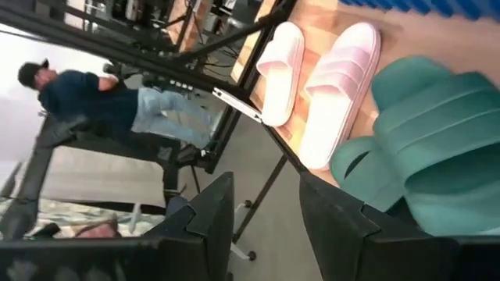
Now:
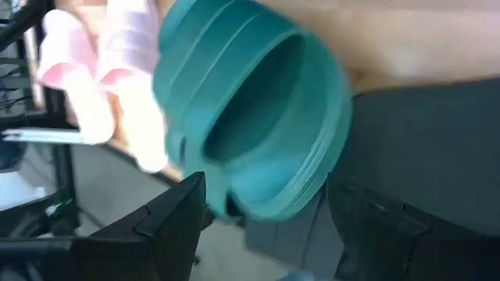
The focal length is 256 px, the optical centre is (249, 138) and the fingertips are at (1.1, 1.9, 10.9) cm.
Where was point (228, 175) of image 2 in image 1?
[413, 202]
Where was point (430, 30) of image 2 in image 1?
out of view
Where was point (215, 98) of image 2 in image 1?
[440, 149]
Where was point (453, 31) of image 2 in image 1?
out of view
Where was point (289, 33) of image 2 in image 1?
out of view
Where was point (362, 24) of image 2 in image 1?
out of view
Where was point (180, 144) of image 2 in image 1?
[353, 160]
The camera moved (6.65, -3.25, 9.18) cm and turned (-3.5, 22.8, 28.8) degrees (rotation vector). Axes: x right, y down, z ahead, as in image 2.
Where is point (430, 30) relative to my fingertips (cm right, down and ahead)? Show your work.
Match in image 1: out of view, so can't triangulate
Estimated depth ≈ 17.2 cm
Right of the camera ≈ 12.4 cm
Down from the camera ≈ -7.4 cm
From the fingertips = (right, down, depth) - fingertips = (12.4, -7.4, 17.2) - (1.1, 1.9, 10.9) = (11.3, -9.3, 6.3) cm
Between the fingers? no
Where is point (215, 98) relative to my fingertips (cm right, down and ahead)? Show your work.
Match in image 1: (440, 149)
Lens distortion: small
Corrected for the turn = (440, 149) rotated by (3.5, -22.8, -28.8) degrees = (299, 78)
Disparity in x = 299 - 215 = 84 px
Pixels from centre = 299 - 249 = 50 px
Depth = (focal length × move right - pixels from centre × move ahead) / disparity = (256 × 6.65 - 50 × 9.18) / 84 = (1702.4 - 459) / 84 = 1243.4 / 84 = 14.8 cm
Right of the camera = (x - centre x) × depth / focal length = (215 - 249) × 14.8 / 256 = -2.0 cm
Down from the camera = (y - centre y) × depth / focal length = (98 - 138) × 14.8 / 256 = -2.3 cm
From the fingertips = (right, down, depth) - fingertips = (-2.0, -2.3, 14.8) - (1.1, 1.9, 10.9) = (-3.1, -4.2, 3.9) cm
Between the fingers? no
